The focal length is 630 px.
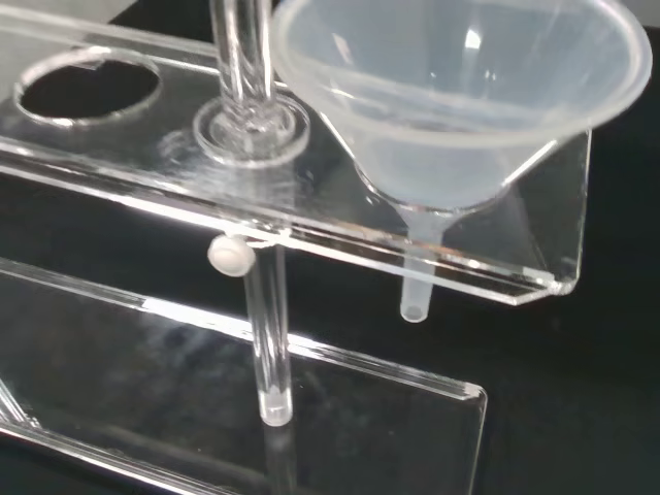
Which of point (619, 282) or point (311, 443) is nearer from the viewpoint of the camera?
point (311, 443)

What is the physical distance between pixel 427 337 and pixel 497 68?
0.204 m

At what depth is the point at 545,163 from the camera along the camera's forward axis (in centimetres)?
18.4

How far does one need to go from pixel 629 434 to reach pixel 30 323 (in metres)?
0.327

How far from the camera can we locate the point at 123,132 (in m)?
0.189

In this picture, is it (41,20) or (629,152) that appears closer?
(41,20)

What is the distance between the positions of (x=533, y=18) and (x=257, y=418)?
0.746ft

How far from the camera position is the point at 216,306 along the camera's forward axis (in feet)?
1.226

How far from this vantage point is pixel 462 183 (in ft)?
0.487

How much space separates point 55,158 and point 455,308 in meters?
0.255

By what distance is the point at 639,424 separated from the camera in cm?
32.2

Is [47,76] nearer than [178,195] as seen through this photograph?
No

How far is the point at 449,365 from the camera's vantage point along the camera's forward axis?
1.137ft

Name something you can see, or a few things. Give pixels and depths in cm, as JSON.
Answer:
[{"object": "post", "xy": [264, 300], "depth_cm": 24.3}, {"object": "top shelf", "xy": [310, 222], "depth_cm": 16.6}, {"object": "funnel", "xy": [455, 113], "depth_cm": 18.9}]

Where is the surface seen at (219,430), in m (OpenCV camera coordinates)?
(-0.056, 0.091, 0.314)

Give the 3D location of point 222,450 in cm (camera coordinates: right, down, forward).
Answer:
(-5.4, 9.8, 30.7)

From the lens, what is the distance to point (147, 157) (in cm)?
18.1

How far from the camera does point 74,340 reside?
1.159 feet
